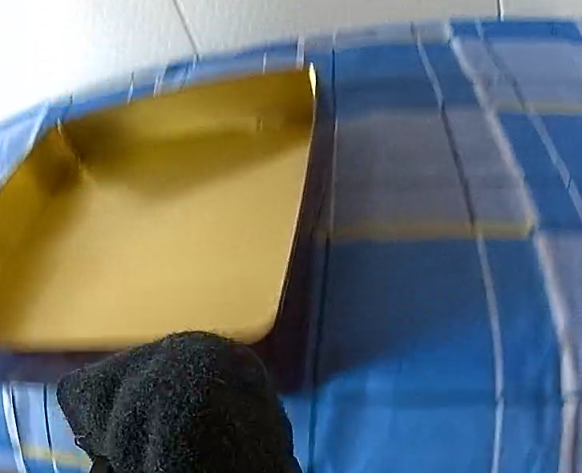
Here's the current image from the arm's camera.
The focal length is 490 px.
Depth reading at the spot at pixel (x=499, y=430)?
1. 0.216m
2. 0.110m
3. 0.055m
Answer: 1
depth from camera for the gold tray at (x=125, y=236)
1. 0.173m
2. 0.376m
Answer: 2
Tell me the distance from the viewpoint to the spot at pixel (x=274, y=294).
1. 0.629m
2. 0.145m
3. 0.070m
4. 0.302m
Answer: 4
